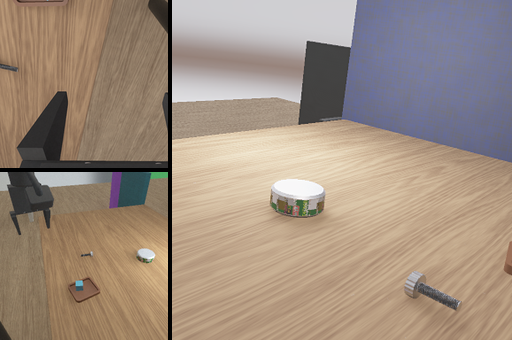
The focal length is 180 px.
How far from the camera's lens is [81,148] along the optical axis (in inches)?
76.08

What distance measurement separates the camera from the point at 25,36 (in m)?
0.429

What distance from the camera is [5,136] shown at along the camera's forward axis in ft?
2.154

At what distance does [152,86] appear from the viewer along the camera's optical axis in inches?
54.48

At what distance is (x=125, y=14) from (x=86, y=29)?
784mm

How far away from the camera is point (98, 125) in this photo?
5.562 ft

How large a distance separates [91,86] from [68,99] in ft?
0.270

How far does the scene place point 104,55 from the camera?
1262mm

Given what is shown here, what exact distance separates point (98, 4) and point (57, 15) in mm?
89

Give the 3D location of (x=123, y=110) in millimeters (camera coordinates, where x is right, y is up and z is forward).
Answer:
(343, -233, 1561)

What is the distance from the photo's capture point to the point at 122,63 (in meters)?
1.288

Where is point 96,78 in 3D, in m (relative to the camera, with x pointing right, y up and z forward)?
(0.099, 0.044, 1.383)

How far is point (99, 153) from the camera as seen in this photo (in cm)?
196.4

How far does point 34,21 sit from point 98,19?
137 millimetres

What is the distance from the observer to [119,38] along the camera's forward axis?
1180 millimetres

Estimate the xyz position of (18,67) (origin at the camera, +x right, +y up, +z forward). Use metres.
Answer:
(-0.157, 0.040, 0.468)
